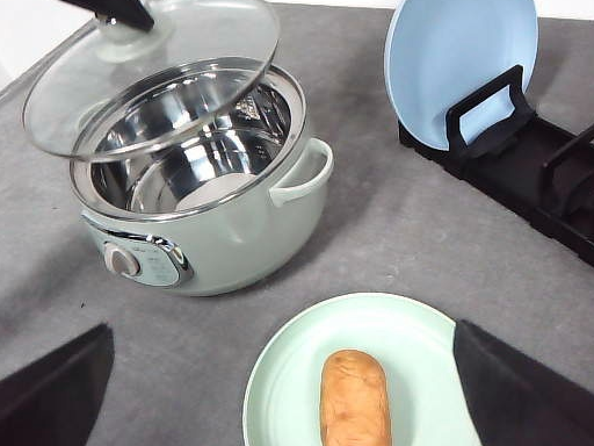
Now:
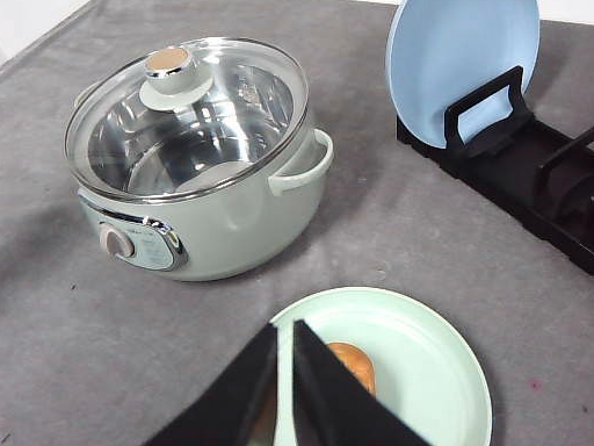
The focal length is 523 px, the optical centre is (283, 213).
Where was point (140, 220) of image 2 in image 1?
[144, 238]
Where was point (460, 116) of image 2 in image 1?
[461, 117]
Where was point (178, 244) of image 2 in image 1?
[183, 260]
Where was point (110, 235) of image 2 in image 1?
[115, 254]
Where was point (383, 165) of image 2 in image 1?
[386, 170]
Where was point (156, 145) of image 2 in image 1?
[157, 162]
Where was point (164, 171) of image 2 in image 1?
[166, 188]
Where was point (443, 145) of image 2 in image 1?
[446, 147]
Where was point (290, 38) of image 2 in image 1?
[289, 48]
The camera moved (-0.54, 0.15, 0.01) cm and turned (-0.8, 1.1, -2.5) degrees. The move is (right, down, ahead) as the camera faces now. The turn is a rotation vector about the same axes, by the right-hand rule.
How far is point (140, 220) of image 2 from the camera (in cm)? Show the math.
Match in image 1: (144, 238)
Lens distortion: small
Corrected for the turn = (144, 238) rotated by (0.8, -1.1, 2.5) degrees = (132, 224)
Disparity in x = 132 − 140 = -8 px, too small to triangulate
Depth ≈ 44.3 cm
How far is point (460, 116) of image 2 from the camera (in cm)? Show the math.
Match in image 1: (461, 117)
Lens distortion: small
Corrected for the turn = (461, 117) rotated by (0.8, -1.1, 2.5) degrees = (454, 118)
Disparity in x = 454 − 460 = -6 px, too small to triangulate
Depth ≈ 57.2 cm
